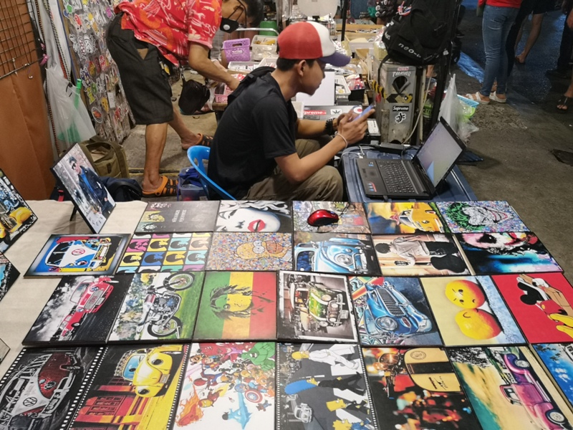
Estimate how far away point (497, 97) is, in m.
4.232
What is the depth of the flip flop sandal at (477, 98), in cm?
445.0
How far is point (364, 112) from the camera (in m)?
1.883
